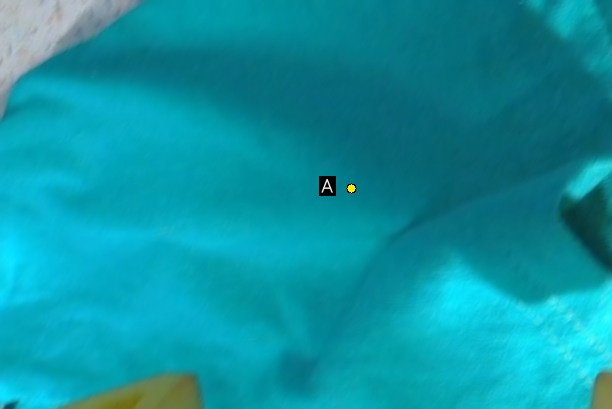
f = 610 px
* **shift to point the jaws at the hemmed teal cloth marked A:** left 0.9 centimetres / up 1.4 centimetres
